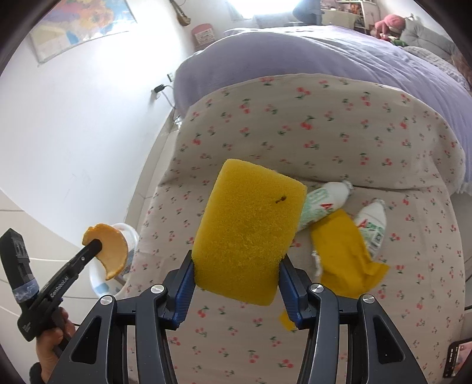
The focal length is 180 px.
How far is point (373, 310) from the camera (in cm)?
5.2
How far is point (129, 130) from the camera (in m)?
0.794
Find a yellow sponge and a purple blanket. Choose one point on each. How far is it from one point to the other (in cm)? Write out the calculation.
Yellow sponge: pixel (246, 231), depth ≈ 10.0 cm
Purple blanket: pixel (251, 53), depth ≈ 16.7 cm
Difference across the image ≈ 20.6 cm
Depth difference = 16.7 − 10.0 = 6.7 cm
Total distance = √(difference across the image² + depth difference²) = √(20.6² + 6.7²) = 21.7 cm
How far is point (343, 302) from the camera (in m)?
0.066
